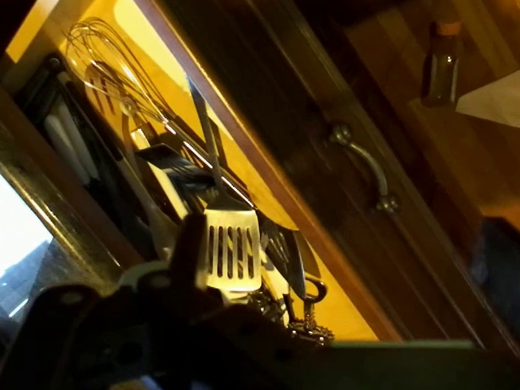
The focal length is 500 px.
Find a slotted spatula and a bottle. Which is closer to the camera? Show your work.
Slotted spatula: at (230, 257), depth ≈ 57.2 cm
Bottle: at (446, 48), depth ≈ 109.3 cm
Depths: 57.2 < 109.3
Closer: slotted spatula
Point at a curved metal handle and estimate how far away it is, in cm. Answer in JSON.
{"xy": [341, 132], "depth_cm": 42.7}
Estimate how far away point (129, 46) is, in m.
0.550
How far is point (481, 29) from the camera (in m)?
1.060
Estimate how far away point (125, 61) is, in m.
0.560
